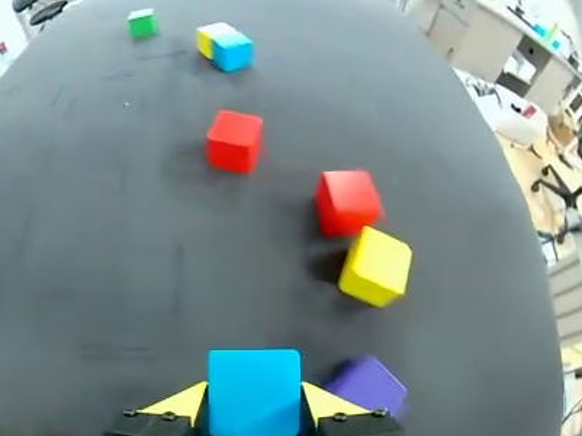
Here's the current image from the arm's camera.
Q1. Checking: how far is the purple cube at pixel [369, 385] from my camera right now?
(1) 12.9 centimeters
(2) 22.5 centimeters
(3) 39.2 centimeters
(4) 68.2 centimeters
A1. 1

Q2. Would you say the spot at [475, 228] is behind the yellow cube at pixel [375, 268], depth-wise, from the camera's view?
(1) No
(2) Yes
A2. 2

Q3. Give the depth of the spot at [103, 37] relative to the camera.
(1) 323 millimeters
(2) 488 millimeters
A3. 1

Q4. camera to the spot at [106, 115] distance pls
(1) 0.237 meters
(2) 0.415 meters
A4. 1

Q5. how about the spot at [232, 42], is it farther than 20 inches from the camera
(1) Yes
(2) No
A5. 2

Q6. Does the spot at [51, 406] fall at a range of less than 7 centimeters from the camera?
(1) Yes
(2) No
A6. 2

